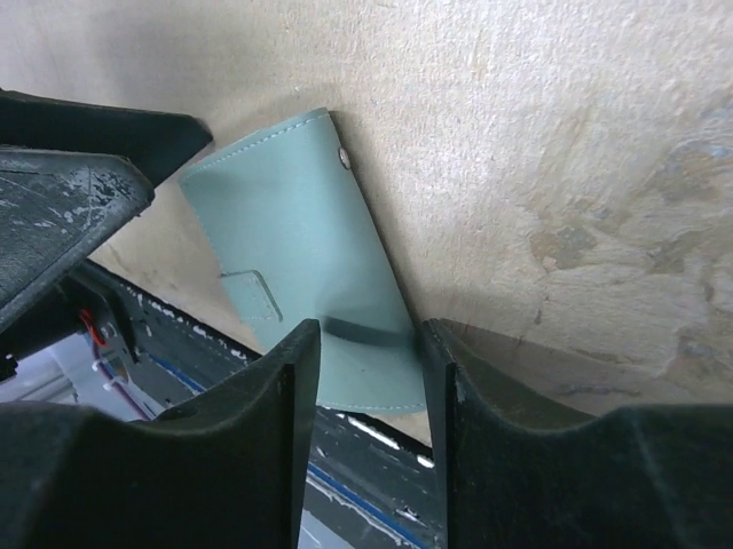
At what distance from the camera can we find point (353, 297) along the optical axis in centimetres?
14.3

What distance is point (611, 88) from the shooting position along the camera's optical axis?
0.089 meters

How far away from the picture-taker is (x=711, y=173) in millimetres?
85

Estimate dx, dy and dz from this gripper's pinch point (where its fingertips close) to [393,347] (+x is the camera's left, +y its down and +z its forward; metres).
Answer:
(-0.008, 0.006, -0.001)

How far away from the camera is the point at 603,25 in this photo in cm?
8.5

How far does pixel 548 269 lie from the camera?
4.55 inches

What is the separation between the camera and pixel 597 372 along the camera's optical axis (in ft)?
0.395

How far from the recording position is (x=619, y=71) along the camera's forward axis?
3.41 inches

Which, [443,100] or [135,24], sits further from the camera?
[135,24]

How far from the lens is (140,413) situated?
45.6 centimetres

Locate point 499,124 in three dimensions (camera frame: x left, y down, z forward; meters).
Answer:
(-0.030, -0.037, 0.106)

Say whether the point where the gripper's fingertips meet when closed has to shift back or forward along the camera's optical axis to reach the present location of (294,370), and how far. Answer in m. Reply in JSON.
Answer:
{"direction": "back", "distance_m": 0.049}

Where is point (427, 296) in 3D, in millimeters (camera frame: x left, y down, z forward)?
(-17, 5, 147)

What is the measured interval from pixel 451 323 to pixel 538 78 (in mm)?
76

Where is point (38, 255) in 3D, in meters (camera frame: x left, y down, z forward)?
(0.085, -0.006, 0.112)

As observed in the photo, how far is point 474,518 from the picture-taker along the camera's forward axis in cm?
7.3

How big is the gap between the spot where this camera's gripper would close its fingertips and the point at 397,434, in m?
0.070

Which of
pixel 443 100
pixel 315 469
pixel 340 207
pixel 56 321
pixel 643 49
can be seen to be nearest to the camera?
pixel 643 49

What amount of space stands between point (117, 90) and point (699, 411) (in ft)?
0.822

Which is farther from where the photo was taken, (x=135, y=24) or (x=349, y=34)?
(x=135, y=24)

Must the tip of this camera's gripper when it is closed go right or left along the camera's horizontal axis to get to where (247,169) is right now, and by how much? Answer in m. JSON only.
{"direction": "left", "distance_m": 0.038}

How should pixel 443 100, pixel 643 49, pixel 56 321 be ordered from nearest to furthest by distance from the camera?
pixel 643 49 < pixel 443 100 < pixel 56 321

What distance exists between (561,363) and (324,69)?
0.108m

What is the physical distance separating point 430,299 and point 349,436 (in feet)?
0.339

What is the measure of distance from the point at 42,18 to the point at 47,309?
24.3 cm

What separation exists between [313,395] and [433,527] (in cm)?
12.5

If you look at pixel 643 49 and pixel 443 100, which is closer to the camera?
pixel 643 49
